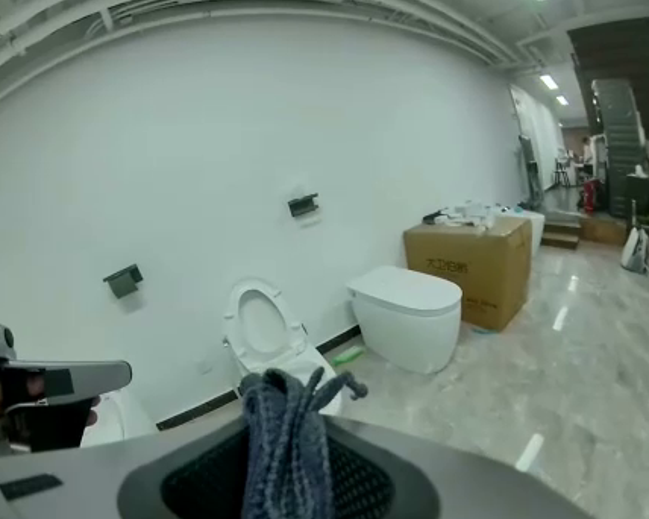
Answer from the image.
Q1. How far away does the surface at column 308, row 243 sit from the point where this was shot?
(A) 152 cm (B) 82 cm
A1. (A) 152 cm

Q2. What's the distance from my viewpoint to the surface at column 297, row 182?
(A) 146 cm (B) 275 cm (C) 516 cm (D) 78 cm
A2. (A) 146 cm

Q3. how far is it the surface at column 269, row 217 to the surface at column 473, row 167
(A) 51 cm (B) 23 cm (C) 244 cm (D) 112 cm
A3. (C) 244 cm

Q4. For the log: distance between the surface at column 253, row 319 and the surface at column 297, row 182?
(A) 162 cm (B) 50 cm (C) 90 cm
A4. (C) 90 cm

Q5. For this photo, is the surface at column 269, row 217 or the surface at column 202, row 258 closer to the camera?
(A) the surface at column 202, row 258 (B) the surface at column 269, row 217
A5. (A) the surface at column 202, row 258

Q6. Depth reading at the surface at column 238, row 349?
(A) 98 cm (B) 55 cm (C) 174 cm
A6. (A) 98 cm

